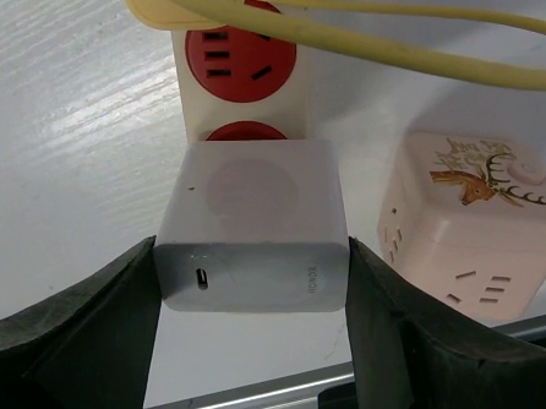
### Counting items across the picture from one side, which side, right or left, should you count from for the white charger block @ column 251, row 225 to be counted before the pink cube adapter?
Left.

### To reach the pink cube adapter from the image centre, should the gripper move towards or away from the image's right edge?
Towards.

